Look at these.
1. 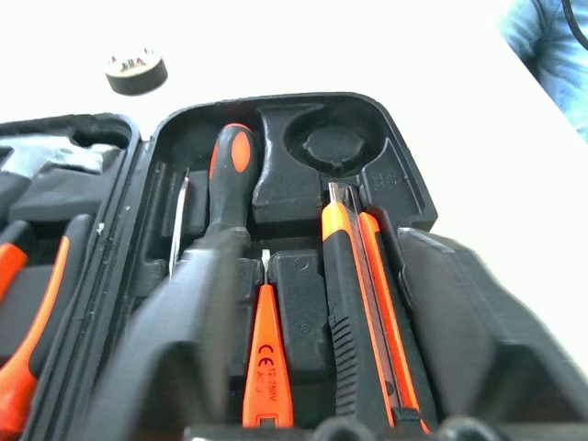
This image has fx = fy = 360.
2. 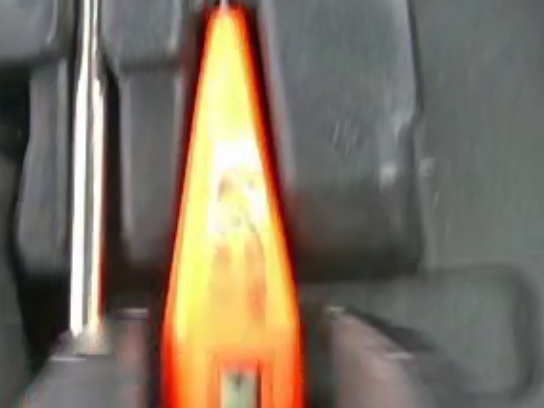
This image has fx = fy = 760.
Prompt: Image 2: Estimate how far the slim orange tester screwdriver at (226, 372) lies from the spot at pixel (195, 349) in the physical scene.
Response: Approximately 4 mm.

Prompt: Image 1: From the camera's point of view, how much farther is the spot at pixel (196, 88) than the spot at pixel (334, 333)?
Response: Approximately 160 mm.

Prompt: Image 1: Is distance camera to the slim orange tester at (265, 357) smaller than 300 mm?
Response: Yes.

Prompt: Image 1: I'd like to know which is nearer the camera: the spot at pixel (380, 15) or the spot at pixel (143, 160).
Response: The spot at pixel (143, 160).

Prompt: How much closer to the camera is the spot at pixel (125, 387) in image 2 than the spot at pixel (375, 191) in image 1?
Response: 102 mm.

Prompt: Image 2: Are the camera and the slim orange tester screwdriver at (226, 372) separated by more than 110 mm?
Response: No.

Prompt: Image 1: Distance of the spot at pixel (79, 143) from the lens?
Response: Approximately 231 mm.

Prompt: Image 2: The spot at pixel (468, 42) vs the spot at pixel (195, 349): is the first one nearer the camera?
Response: No.

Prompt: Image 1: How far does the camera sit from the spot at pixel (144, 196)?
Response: Approximately 189 mm.

